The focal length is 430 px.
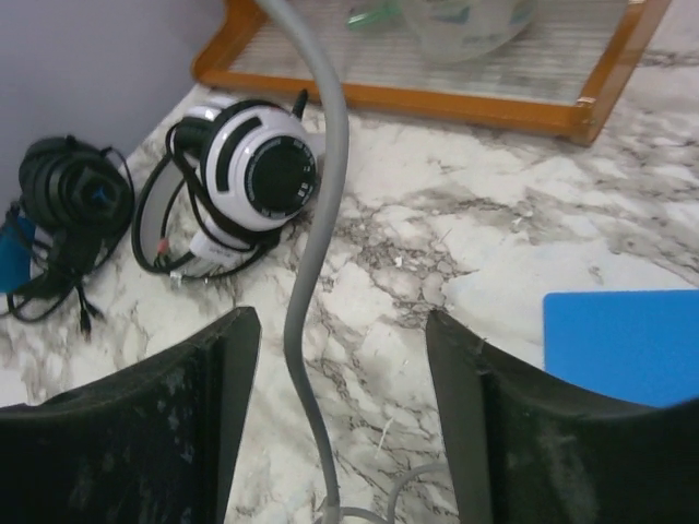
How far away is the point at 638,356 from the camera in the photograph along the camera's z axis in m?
0.22

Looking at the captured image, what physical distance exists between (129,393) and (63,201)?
0.45m

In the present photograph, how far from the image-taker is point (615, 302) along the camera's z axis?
0.780ft

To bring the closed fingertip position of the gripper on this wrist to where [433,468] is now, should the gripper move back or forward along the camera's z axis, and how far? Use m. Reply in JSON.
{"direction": "forward", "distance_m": 0.091}

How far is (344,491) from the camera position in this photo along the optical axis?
256mm

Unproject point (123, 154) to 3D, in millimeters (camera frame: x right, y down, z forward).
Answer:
(-344, -167, 639)

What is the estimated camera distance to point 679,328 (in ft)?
0.72

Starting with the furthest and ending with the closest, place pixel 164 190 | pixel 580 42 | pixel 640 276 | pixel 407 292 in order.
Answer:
pixel 164 190 → pixel 580 42 → pixel 407 292 → pixel 640 276

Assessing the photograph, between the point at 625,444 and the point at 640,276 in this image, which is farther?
the point at 640,276

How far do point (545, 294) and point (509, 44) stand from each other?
0.24 metres

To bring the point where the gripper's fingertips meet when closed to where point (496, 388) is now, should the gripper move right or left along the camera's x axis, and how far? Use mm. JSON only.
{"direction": "right", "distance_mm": 33}

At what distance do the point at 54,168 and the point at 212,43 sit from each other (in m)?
0.26

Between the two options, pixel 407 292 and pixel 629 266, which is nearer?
pixel 629 266

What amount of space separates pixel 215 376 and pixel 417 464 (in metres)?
0.17

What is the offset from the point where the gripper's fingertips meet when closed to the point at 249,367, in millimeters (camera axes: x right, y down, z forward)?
(-31, 17, 5)

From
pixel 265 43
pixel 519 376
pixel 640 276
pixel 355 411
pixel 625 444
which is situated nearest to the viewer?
pixel 625 444

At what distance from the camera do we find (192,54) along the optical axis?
2.087 feet

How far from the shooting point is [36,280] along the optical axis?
17.65 inches

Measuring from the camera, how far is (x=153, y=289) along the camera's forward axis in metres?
0.43

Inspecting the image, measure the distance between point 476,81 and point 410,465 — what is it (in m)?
0.31

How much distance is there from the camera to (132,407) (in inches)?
2.88

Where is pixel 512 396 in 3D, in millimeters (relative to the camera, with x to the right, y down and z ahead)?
(28, 23, 74)

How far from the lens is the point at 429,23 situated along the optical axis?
13.85 inches

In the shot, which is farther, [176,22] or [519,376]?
[176,22]

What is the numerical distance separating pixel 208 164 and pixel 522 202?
22.9 centimetres

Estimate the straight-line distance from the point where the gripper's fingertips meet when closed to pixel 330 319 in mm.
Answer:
171

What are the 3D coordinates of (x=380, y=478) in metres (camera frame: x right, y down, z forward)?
(0.016, 0.126, 0.250)
